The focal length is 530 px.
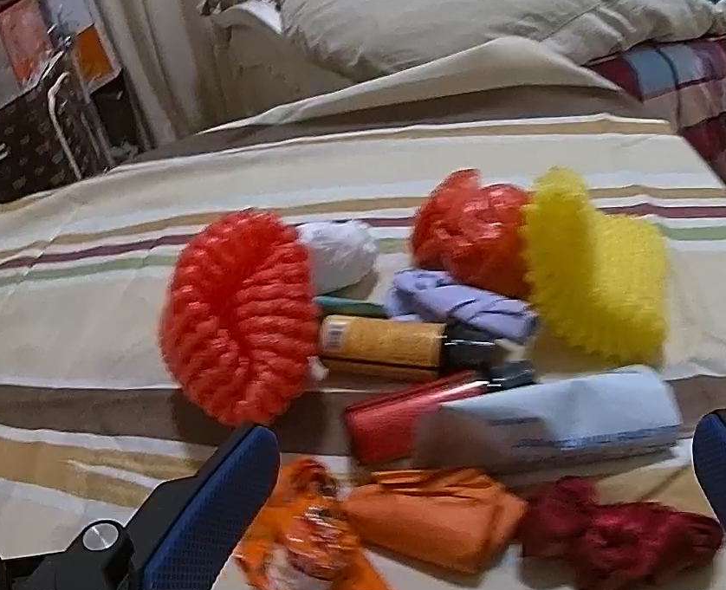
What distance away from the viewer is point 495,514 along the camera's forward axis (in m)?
0.152

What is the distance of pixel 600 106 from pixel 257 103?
49.14 inches

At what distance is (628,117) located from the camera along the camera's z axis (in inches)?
13.79

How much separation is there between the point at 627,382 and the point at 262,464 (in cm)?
12.6

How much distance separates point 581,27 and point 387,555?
1.656 feet

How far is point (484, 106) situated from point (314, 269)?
0.221 metres

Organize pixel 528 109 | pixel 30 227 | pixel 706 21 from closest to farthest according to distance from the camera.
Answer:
pixel 528 109 < pixel 30 227 < pixel 706 21

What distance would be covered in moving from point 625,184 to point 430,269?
0.446 feet

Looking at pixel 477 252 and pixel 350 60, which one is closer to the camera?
pixel 477 252

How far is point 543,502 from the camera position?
14.9 centimetres

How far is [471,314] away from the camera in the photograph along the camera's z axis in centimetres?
20.8

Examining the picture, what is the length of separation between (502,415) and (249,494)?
8.5 centimetres

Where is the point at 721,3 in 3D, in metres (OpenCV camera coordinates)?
(0.459, -0.399, 0.512)

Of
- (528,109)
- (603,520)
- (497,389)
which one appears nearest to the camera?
(603,520)

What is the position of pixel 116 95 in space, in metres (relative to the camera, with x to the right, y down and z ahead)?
(-0.900, -0.669, 1.639)

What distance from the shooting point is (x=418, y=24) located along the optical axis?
1.643 ft

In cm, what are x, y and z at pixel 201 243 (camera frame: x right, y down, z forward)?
(-6.0, -1.8, 18.8)

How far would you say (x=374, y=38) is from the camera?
1.755 feet

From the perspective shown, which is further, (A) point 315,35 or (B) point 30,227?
(A) point 315,35

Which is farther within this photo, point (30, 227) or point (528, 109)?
point (30, 227)

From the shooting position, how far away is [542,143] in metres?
0.338

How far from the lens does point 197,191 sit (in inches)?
14.93

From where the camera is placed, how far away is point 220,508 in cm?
9.2
